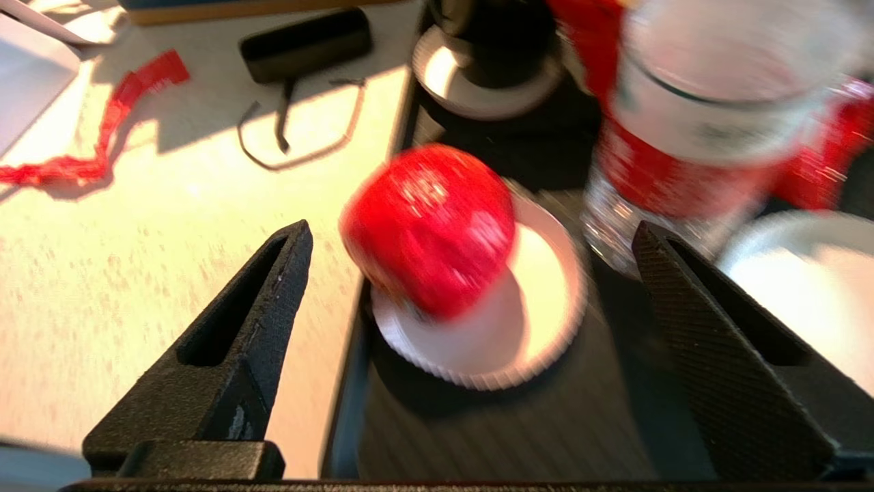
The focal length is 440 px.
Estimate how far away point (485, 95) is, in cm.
32.7
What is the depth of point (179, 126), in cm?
36.8
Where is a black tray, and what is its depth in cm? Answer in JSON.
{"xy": [491, 424], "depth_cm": 21.8}
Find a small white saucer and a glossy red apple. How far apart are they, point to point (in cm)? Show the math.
Small white saucer: pixel (539, 342), depth ≈ 23.7 cm
Glossy red apple: pixel (428, 228), depth ≈ 19.7 cm
Difference in the image plane ≈ 8.4 cm
Depth difference = 23.7 − 19.7 = 4.0 cm
Distance = √(difference in the image plane² + depth difference²) = √(8.4² + 4.0²) = 9.3 cm
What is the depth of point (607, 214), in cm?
22.7
